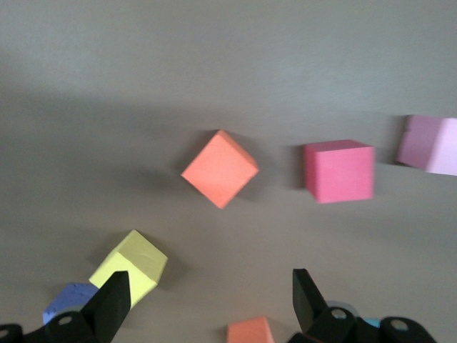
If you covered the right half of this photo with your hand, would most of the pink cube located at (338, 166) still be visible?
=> No
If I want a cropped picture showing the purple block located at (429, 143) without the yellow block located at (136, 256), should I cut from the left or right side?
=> Left
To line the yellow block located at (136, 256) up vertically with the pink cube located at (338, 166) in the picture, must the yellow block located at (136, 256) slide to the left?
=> No
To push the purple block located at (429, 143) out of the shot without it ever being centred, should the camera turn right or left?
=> Left
